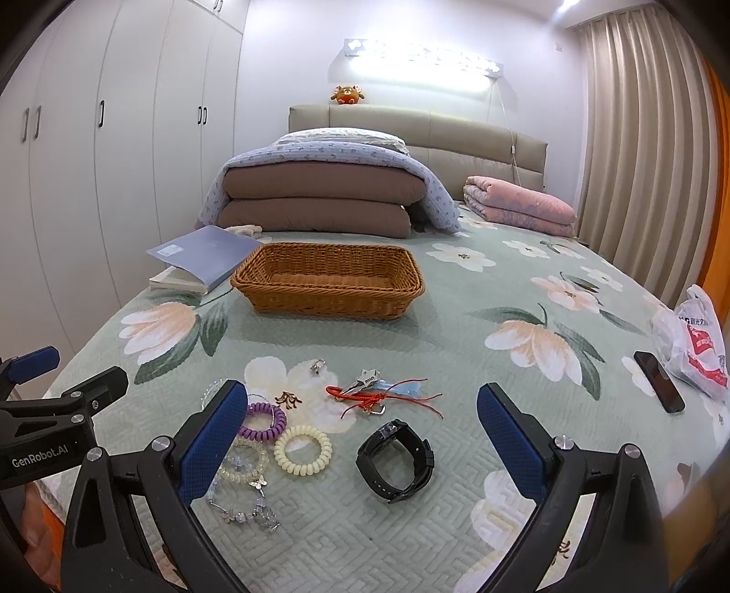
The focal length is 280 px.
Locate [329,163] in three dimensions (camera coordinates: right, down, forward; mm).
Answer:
(-104, -418, 760)

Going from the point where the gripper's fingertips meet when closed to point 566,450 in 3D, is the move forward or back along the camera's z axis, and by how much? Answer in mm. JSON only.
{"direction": "back", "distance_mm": 71}

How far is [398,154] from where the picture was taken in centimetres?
76.0

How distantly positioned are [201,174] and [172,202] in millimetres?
354

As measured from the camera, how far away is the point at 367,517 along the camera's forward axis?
177mm

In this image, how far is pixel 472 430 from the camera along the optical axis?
25.5cm

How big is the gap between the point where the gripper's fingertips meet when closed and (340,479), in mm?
140

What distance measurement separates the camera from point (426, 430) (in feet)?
0.842

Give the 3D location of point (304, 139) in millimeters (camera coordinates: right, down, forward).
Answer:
(-299, -826, 1217)

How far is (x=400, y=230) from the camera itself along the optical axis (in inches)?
32.52

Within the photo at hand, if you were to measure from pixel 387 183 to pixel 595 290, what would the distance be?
2.379 feet

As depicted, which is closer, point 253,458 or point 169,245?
point 253,458

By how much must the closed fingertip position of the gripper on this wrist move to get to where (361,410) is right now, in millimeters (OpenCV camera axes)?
(-4, 75, 149)

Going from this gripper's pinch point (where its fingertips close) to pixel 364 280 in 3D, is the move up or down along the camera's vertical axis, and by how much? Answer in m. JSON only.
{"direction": "up", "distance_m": 0.079}

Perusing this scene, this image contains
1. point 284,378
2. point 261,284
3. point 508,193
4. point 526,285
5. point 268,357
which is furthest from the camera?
point 508,193

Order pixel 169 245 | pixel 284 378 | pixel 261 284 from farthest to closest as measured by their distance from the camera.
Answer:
1. pixel 169 245
2. pixel 261 284
3. pixel 284 378

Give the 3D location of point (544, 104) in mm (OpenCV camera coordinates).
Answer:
(1458, -1608, 1470)

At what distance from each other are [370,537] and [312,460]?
0.088 meters

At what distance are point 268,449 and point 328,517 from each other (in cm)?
8.6

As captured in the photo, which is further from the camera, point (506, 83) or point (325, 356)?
point (506, 83)

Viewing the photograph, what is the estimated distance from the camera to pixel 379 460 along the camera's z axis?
0.226 meters

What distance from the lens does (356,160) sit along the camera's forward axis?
760 millimetres

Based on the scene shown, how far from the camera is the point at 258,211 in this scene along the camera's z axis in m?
0.785

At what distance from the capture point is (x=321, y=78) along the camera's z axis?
1563 mm

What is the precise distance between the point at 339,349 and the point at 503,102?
2.273 m

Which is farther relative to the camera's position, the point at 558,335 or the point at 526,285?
the point at 526,285

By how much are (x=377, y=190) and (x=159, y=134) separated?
4.110ft
